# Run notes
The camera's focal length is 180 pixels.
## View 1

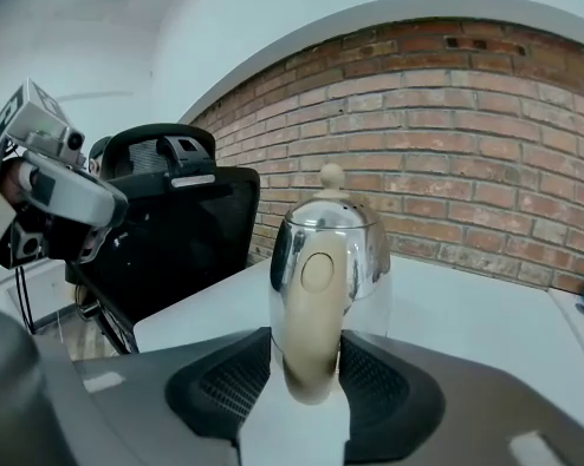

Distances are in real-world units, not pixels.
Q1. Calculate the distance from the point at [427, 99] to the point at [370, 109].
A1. 16 cm

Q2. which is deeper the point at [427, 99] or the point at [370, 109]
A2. the point at [370, 109]

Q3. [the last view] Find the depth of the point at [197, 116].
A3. 102 cm

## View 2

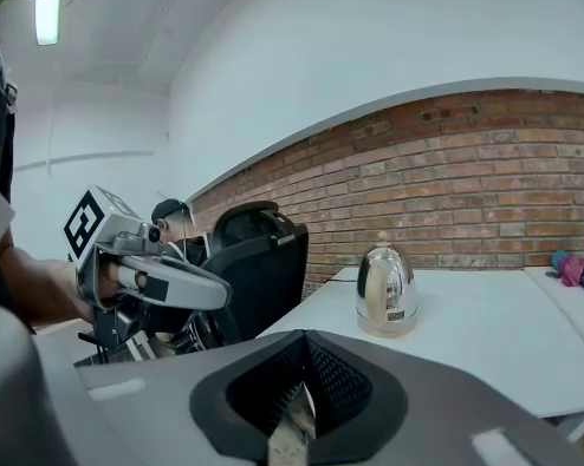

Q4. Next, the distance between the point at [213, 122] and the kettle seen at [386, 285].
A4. 159 cm

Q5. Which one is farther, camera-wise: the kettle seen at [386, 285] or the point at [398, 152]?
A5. the point at [398, 152]

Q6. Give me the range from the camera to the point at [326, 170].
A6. 88 cm

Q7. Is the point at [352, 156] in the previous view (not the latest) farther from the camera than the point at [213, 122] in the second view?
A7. no

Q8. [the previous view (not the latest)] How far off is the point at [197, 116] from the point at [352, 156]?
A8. 110 cm

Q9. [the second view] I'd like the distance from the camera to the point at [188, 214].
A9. 80 cm

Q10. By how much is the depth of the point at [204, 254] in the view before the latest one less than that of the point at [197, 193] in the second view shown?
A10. 125 cm

